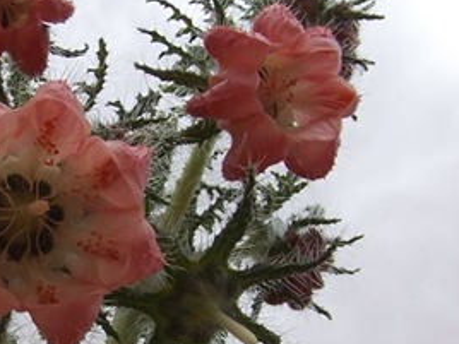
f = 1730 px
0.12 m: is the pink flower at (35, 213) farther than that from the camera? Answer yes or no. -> yes
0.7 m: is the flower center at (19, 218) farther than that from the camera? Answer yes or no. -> no
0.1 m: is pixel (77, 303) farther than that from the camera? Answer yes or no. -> yes
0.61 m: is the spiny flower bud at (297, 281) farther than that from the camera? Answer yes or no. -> no
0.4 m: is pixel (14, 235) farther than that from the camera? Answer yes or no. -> no
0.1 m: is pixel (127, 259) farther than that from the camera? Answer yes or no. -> yes
